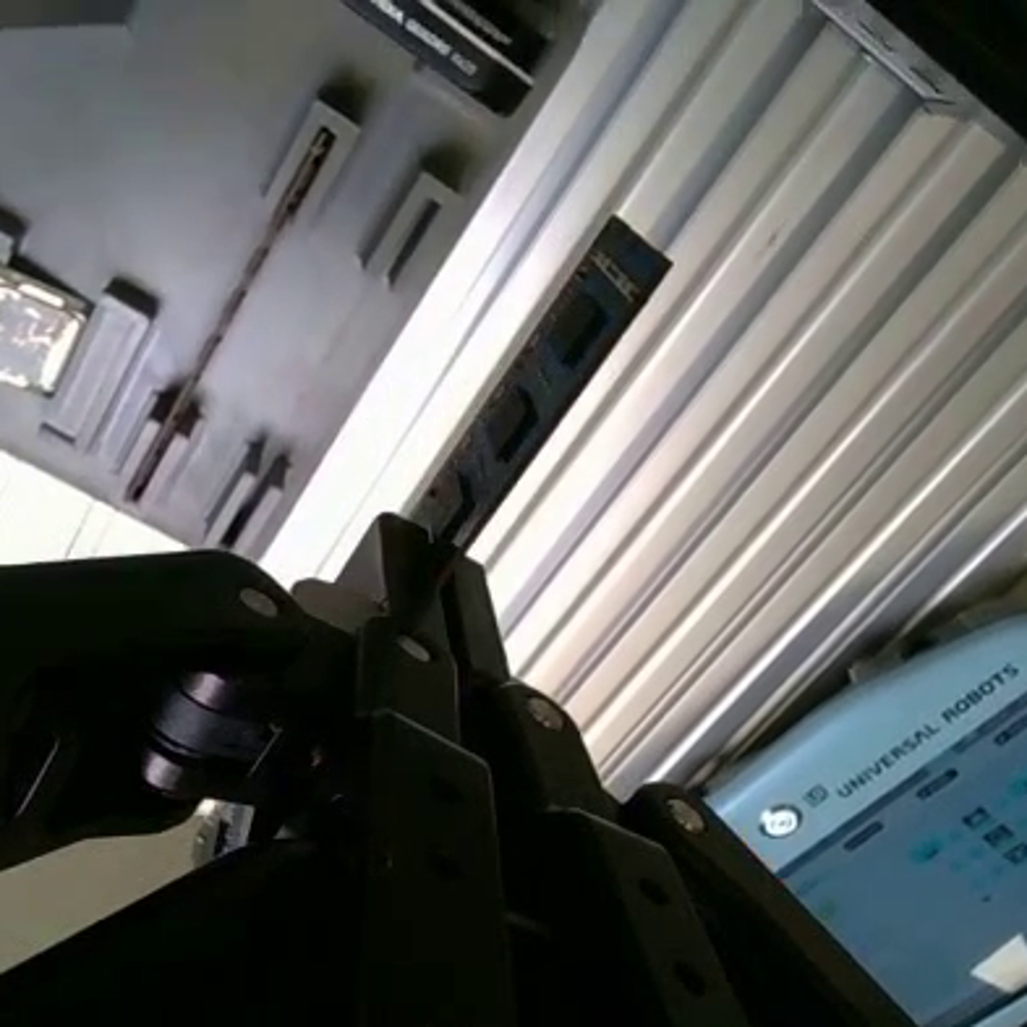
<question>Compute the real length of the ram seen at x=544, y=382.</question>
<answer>It comes to about 4.8 cm.</answer>
